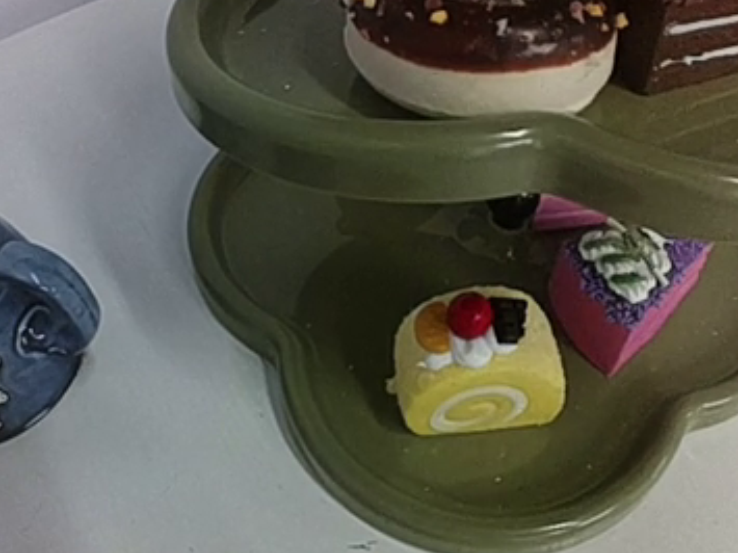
How far are the chocolate doughnut at (483, 7) and the surface at (285, 113) from each other? Use mm. Tell me briefly.
About 50 millimetres.
How far are the yellow roll at (477, 364) and the surface at (558, 452) from each other? Use mm. Tell me briefly.
About 59 millimetres.
How far are the surface at (574, 462) and the surface at (429, 134) from each other? Use mm. Tell me briefly.
About 156 millimetres.
How far are the surface at (666, 398) and the surface at (269, 269) from each other? Use mm. Tell me briefly.
About 174 millimetres.
Is the distance from the camera to the chocolate doughnut at (483, 7) smaller than the distance from the camera to the yellow roll at (477, 364)? (Y/N)
Y.
